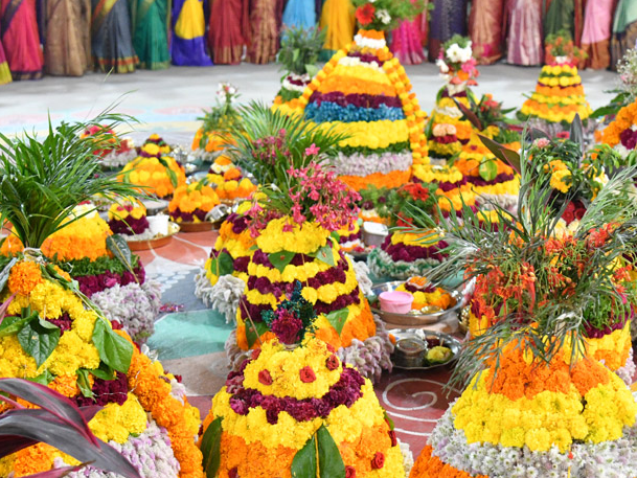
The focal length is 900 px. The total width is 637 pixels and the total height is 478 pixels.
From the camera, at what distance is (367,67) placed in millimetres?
7144

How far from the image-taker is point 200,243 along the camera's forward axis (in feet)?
22.3

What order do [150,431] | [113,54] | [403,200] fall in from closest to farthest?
[150,431] < [403,200] < [113,54]

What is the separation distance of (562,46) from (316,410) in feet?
20.2

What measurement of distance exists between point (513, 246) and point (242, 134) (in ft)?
9.06

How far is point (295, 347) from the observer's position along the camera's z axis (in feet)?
10.8

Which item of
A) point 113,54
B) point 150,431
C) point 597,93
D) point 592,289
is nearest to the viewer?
point 592,289

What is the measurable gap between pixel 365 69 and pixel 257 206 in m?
3.02

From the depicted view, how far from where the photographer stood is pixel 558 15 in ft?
47.5

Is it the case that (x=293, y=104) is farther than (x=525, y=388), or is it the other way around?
(x=293, y=104)

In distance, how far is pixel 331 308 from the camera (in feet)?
14.2

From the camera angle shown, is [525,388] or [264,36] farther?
[264,36]

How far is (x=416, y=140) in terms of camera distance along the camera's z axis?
7273 millimetres

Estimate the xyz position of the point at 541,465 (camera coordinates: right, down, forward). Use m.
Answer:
(0.57, 0.58, 2.28)

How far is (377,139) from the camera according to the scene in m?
7.00

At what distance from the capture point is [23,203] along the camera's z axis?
274cm

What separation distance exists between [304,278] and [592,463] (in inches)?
86.0

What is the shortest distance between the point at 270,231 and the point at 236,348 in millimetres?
807

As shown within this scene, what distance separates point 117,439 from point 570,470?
1354 mm

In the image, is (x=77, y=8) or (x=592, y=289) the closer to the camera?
(x=592, y=289)

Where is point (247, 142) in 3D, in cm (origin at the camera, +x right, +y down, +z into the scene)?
(-36, -48, 461)

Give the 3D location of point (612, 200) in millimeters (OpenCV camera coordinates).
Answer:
(826, -107, 2534)

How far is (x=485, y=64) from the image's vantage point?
15573 millimetres
